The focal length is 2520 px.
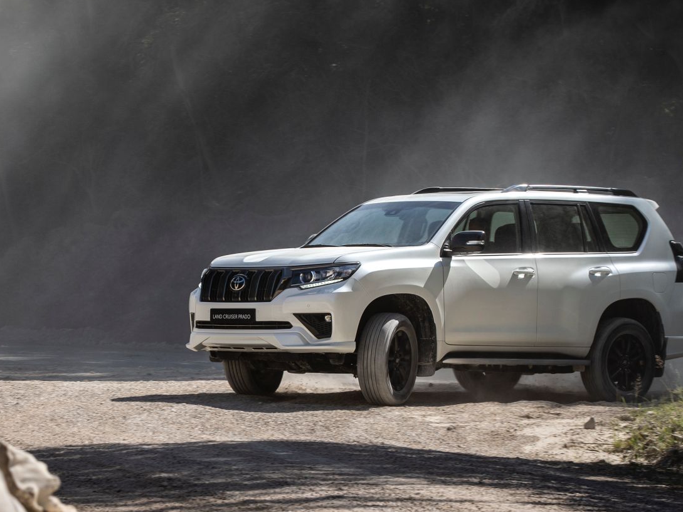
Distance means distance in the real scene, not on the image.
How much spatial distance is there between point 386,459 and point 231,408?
6.20m

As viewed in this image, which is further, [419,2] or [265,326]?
[419,2]

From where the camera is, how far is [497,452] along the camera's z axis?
19.9 meters

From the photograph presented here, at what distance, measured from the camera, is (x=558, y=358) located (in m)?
27.1

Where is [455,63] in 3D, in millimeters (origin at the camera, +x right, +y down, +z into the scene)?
(2943, -4995, 65611)

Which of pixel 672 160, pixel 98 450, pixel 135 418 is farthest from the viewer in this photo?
pixel 672 160

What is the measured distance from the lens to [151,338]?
196 feet

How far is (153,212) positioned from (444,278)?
52021 millimetres

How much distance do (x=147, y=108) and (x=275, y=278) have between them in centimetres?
5498

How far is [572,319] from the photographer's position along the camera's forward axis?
26996 mm

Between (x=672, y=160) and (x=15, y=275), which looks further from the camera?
(x=15, y=275)

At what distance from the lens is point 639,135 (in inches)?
2361

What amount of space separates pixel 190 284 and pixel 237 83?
313 inches

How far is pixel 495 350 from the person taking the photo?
2622cm

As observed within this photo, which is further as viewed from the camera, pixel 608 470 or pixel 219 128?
pixel 219 128

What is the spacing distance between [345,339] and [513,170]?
39.6 m

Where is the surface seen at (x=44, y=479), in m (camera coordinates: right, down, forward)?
(-0.94, 0.71, 7.98)

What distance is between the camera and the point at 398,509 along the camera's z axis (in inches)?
532

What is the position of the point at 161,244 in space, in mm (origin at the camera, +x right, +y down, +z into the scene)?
(-5211, -345, 72988)

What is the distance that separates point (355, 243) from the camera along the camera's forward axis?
26833mm

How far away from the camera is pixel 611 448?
67.8 ft

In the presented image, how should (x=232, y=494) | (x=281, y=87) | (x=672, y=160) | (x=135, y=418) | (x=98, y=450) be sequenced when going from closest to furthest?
(x=232, y=494)
(x=98, y=450)
(x=135, y=418)
(x=672, y=160)
(x=281, y=87)

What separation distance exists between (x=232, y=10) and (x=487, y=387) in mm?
41276
